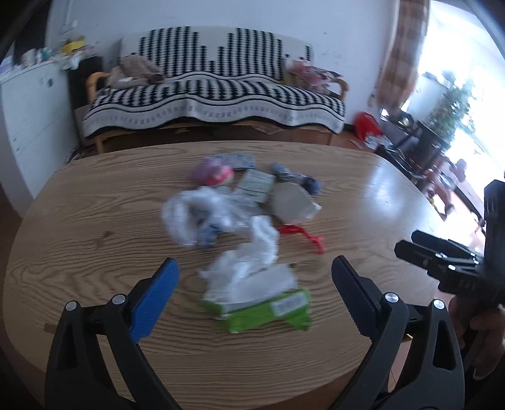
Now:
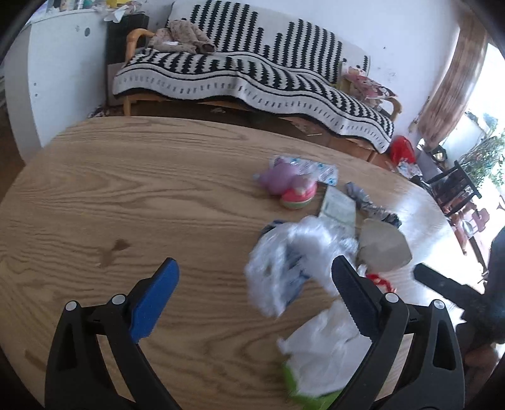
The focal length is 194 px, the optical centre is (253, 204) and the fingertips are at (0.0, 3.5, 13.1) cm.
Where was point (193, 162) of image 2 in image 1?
[149, 176]
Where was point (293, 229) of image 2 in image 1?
[186, 193]
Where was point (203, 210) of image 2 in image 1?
[156, 204]
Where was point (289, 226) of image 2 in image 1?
[186, 192]
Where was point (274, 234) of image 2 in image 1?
[176, 197]
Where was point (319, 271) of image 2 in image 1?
[222, 222]
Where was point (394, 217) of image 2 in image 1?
[307, 179]
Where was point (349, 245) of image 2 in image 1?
[242, 201]
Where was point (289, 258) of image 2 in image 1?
[195, 214]
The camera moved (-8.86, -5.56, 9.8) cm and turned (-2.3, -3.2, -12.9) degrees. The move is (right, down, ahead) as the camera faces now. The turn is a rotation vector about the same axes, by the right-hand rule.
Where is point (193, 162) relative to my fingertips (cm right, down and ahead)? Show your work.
Match in image 1: (149, 176)
Lens distortion: too large to triangulate
Depth by eye: about 26.6 cm
Right of the camera: about -8.6 cm
Down from the camera: about -6.0 cm
From the fingertips = (right, down, depth) - fingertips = (-8.6, -6.0, 26.6) - (0.0, 3.5, 13.1) = (-8.6, -9.5, 13.5) cm
Between the fingers? no
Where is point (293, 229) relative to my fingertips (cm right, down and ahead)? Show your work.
Match in image 1: (186, 193)
Lens distortion: small
Corrected for the turn = (186, 193) rotated by (2.3, 3.2, 12.9) degrees = (202, 172)
Shift in x = 202 - 293 = -91 px
Pixels from centre = 202 - 253 = -51 px
Depth = (focal length * move right - pixels from centre * move ahead) / shift = (194 * (-8.86) - (-51) * 9.8) / (-91) = (-1718.84 - (-499.8)) / (-91) = -1219.04 / (-91) = 13.4 cm
Right of the camera = (x - centre x) * depth / focal length = (293 - 253) * 13.4 / 194 = 2.8 cm
Down from the camera = (y - centre y) * depth / focal length = (229 - 204) * 13.4 / 194 = 1.7 cm
From the fingertips = (right, down, depth) - fingertips = (2.8, 1.7, 13.4) - (0.0, 3.5, 13.1) = (2.8, -1.8, 0.3) cm
Between the fingers? maybe
